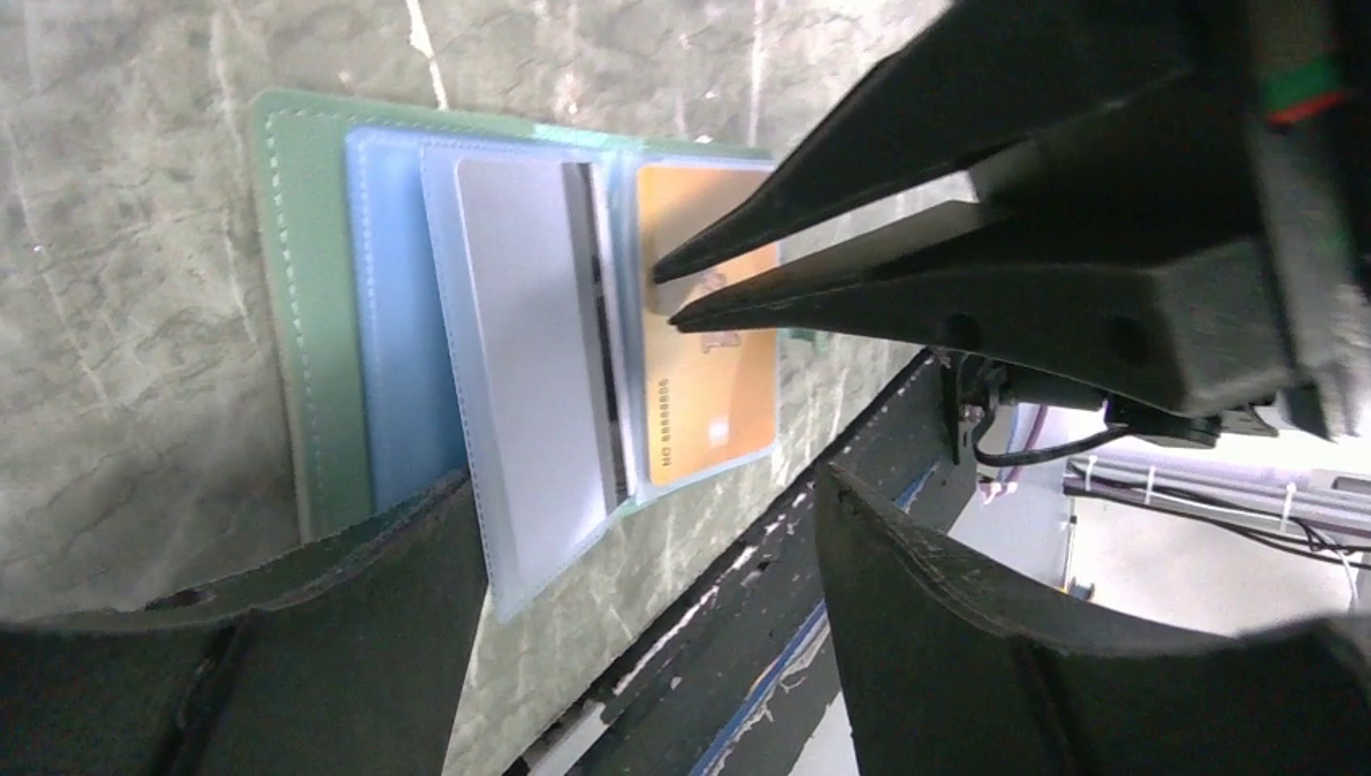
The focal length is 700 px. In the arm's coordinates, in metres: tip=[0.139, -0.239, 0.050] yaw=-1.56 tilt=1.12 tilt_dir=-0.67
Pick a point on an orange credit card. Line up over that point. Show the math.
Orange credit card: pixel (712, 371)
Where the gripper would land: (575, 458)
Offset right in the image ≈ 0.054 m
Offset up in the image ≈ 0.017 m
Image right, in the arm's axes = (cos(yaw), sin(yaw)) = (cos(-1.56), sin(-1.56)) = (0.011, -1.000)
Image up, in the arm's axes = (-sin(yaw), cos(yaw)) = (1.000, 0.011)
Move = offset right × image right + offset up × image up = 0.054 × (0.011, -1.000) + 0.017 × (1.000, 0.011) = (0.018, -0.054) m
New position = tip + move = (0.139, -0.239) + (0.018, -0.054) = (0.157, -0.293) m
Length of the move = √(0.018² + (-0.054)²) = 0.057 m
Lined up before the move (within 0.02 m)? 0.057 ≥ 0.02, so no
